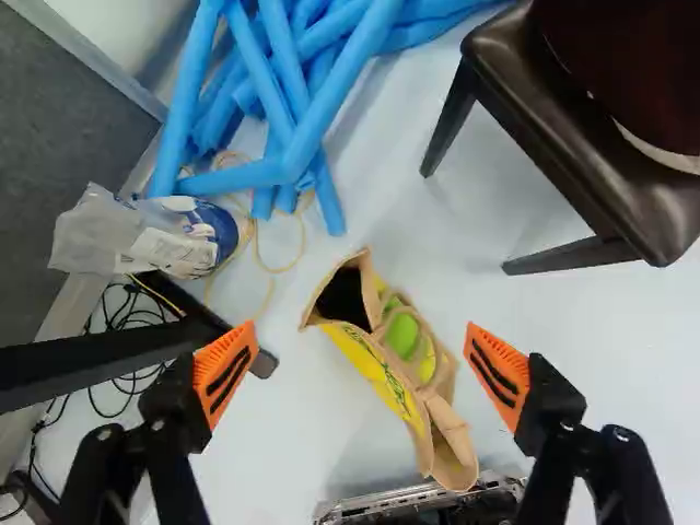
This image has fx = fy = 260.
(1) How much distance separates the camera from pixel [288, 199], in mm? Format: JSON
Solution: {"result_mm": 813}
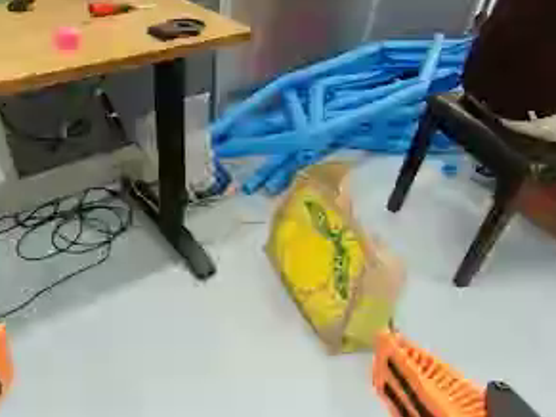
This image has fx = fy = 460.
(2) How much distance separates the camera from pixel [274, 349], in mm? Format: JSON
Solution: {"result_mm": 1211}
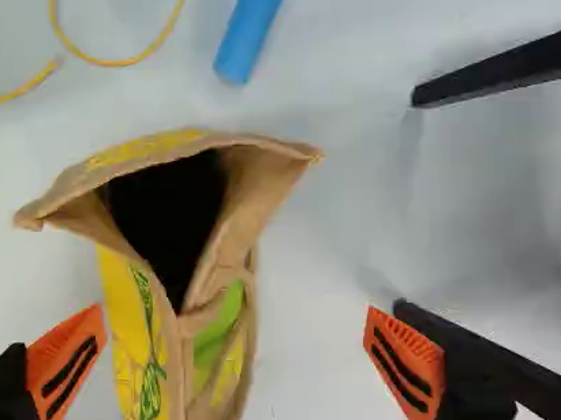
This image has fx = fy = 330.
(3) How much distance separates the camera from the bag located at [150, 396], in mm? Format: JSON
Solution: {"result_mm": 354}
